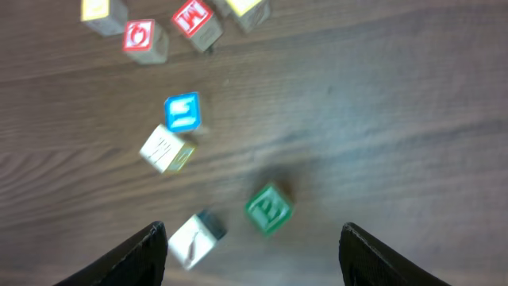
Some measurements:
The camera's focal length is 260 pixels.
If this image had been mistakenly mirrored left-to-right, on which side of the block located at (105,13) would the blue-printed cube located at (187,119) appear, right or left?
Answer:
left
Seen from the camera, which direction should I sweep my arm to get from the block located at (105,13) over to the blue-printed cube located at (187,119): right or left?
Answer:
right
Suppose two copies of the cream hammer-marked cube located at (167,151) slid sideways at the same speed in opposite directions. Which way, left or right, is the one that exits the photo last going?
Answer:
right
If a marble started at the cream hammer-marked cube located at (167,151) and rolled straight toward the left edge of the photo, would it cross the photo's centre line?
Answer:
no
